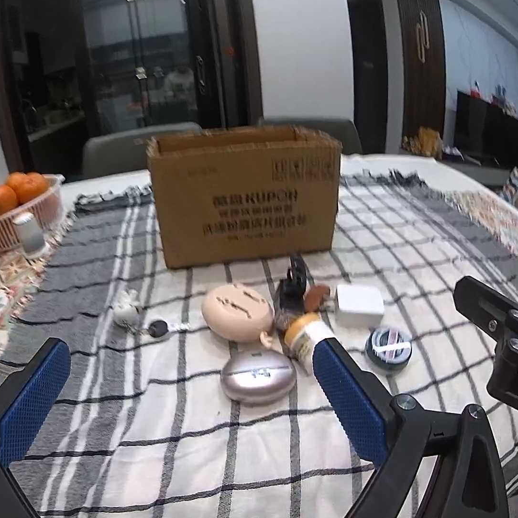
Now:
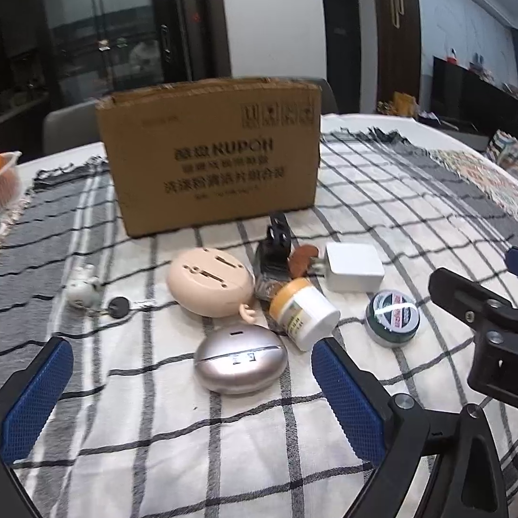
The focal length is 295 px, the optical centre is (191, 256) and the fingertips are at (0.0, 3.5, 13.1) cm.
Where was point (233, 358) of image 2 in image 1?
[252, 374]
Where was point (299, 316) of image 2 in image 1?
[307, 344]
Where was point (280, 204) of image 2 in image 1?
[301, 247]
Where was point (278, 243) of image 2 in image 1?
[296, 283]
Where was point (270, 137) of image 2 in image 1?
[295, 189]
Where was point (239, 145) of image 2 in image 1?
[268, 195]
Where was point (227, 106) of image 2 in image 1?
[259, 161]
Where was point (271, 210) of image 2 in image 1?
[293, 251]
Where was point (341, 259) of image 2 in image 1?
[348, 298]
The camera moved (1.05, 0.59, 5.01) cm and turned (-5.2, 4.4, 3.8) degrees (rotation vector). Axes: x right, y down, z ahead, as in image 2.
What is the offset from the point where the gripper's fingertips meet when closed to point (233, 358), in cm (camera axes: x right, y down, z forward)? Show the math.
In image 1: (252, 374)
Lens distortion: too large to triangulate
Estimated depth ~ 17.6 cm
Right of the camera ~ 2.7 cm
Down from the camera ~ 6.4 cm
From the fingertips = (right, down, depth) - fingertips = (2.7, 6.4, 17.6) - (0.0, 3.5, 13.1) = (2.7, 2.9, 4.5) cm
Is that point where the fingertips would close? no
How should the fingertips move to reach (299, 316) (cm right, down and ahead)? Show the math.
In image 1: (307, 344)
Lens distortion: too large to triangulate
Estimated depth ~ 18.8 cm
Right of the camera ~ 7.3 cm
Down from the camera ~ 4.1 cm
From the fingertips = (right, down, depth) - fingertips = (7.3, 4.1, 18.8) - (0.0, 3.5, 13.1) = (7.3, 0.6, 5.7) cm
Is that point where the fingertips would close? no
